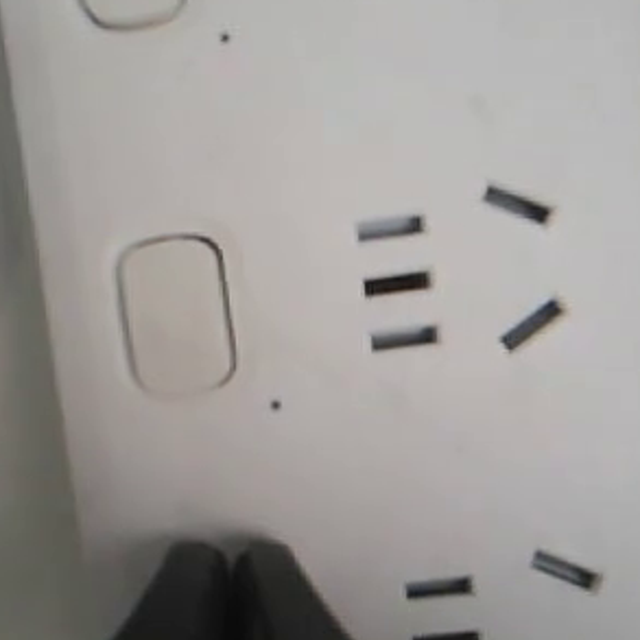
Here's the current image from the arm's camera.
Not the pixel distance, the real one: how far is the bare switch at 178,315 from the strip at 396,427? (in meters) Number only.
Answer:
0.028
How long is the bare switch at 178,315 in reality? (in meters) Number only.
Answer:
0.018
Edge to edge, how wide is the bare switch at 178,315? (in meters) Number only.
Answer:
0.012
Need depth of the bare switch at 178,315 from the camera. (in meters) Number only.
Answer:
0.121
